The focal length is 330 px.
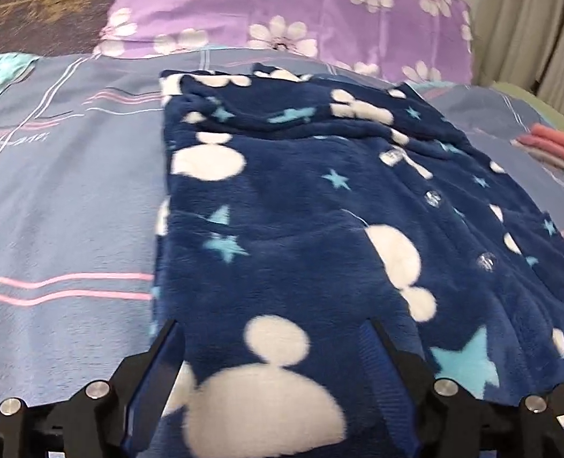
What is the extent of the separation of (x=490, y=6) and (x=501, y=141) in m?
1.350

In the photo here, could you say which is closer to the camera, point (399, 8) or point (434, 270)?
point (434, 270)

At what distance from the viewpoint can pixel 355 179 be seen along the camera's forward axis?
0.252 metres

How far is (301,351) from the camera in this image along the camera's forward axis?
138 millimetres

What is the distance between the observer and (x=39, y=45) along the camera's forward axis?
70.4 cm

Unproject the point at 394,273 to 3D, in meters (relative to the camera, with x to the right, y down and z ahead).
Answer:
(0.064, 0.025, 0.180)

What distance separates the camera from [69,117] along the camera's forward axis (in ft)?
1.043

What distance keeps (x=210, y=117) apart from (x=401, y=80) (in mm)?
1028

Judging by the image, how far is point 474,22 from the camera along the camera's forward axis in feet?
4.028

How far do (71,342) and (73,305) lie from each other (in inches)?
0.90

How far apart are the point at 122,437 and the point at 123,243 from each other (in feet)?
0.474

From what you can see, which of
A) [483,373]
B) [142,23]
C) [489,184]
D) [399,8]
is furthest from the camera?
[399,8]

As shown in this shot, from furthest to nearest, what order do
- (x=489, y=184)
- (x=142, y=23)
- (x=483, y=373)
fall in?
(x=142, y=23), (x=489, y=184), (x=483, y=373)

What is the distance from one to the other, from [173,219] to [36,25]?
1.092m

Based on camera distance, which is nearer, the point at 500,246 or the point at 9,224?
the point at 9,224

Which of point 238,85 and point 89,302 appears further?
point 238,85

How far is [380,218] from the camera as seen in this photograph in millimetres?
218

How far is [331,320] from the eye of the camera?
0.496 ft

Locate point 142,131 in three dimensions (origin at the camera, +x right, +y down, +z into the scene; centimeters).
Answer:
(-13.7, -9.7, 29.7)

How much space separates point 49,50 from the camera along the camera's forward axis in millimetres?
718

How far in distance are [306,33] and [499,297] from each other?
1.039 meters

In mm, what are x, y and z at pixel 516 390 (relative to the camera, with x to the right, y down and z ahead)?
(130, 87, 132)

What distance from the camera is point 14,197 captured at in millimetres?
204
